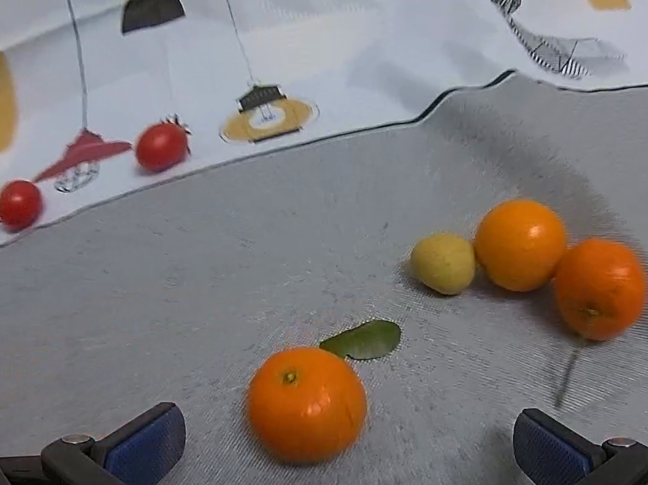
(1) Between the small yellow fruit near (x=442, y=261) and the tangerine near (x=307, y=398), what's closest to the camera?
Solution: It's the tangerine.
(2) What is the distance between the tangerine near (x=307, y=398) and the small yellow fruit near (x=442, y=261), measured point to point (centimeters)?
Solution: Somewhere around 8.4 cm.
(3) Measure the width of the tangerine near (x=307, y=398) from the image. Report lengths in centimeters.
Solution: 3.8 cm
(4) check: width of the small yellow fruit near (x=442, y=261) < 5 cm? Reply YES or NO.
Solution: YES
